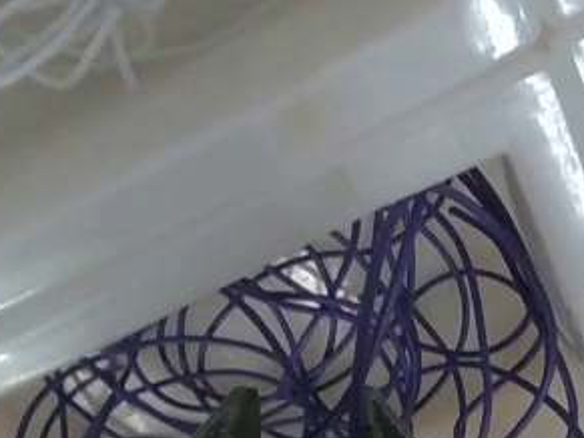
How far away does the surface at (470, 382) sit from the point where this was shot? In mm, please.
Around 194 mm.
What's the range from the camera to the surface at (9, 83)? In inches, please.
It's 6.9 in away.
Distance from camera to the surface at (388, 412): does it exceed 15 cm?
no
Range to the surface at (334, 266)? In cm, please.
Somewhere near 19.2 cm.
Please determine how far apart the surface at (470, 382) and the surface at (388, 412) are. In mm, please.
It comes to 80 mm.
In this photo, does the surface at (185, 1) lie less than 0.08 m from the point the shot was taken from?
no
